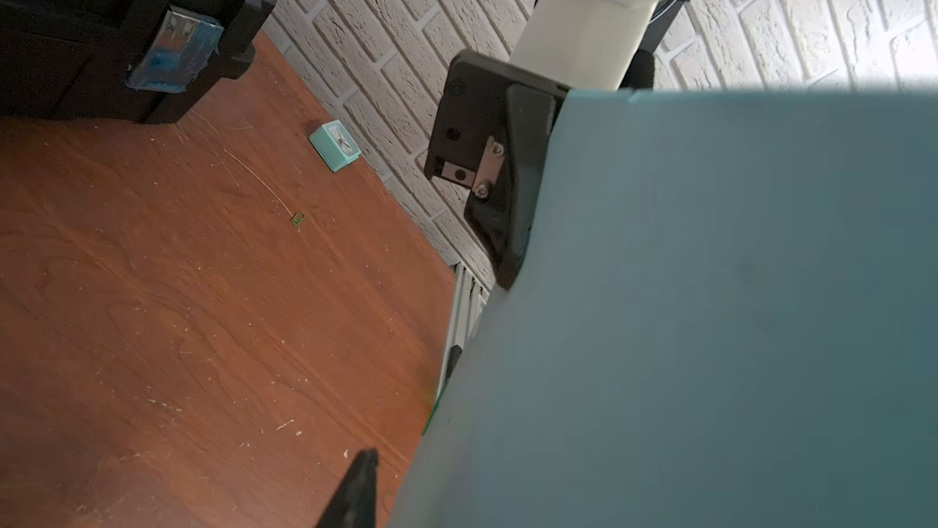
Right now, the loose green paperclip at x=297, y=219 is seventeen inches from the gripper tips.
